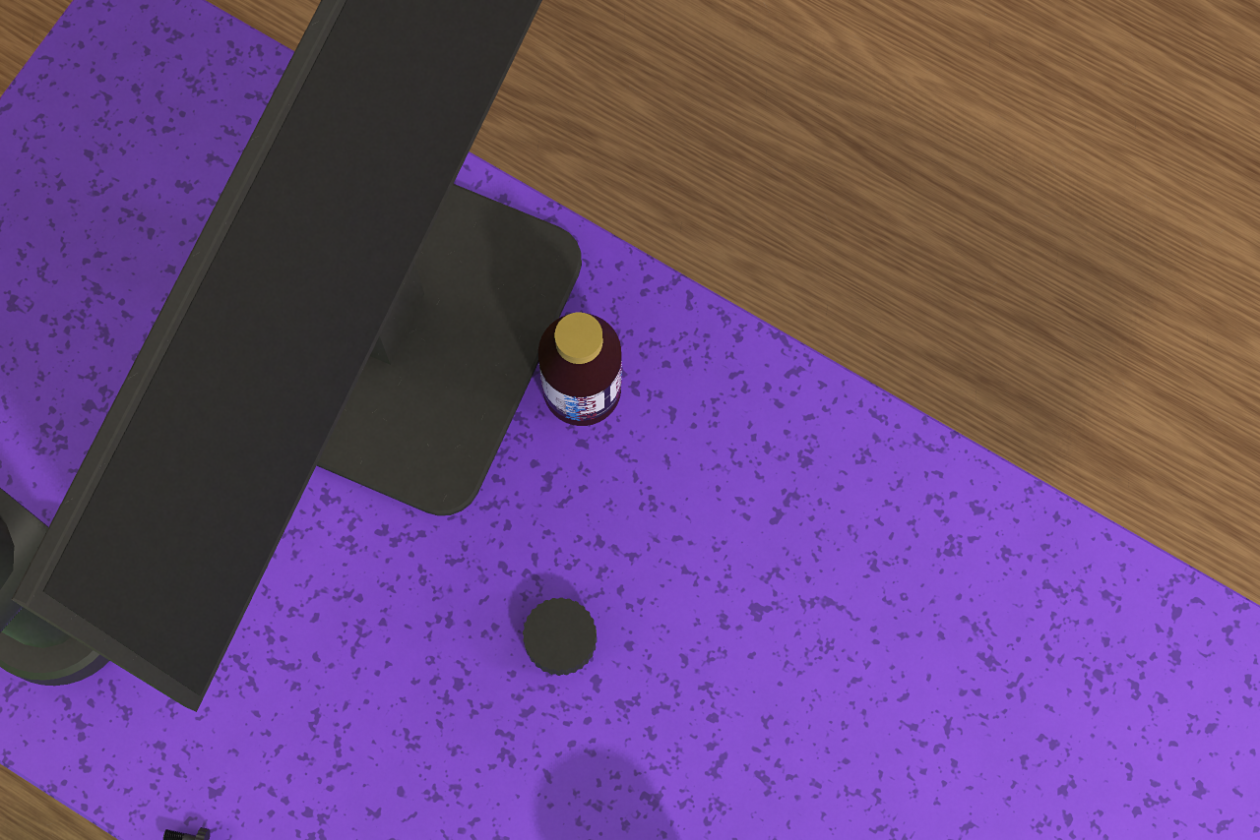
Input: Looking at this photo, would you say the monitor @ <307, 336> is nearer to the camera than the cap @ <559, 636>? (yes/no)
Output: Yes.
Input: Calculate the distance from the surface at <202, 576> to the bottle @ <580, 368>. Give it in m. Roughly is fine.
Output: About 0.3 m.
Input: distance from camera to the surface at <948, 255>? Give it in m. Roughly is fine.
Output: About 2.4 m.
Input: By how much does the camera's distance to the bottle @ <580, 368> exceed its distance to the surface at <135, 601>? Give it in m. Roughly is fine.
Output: About 0.3 m.
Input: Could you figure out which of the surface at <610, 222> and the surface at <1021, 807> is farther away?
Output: The surface at <610, 222>.
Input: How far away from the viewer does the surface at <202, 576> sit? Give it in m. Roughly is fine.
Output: About 1.1 m.
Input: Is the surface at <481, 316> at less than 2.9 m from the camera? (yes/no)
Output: Yes.
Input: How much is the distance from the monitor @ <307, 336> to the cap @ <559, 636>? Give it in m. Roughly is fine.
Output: About 0.3 m.
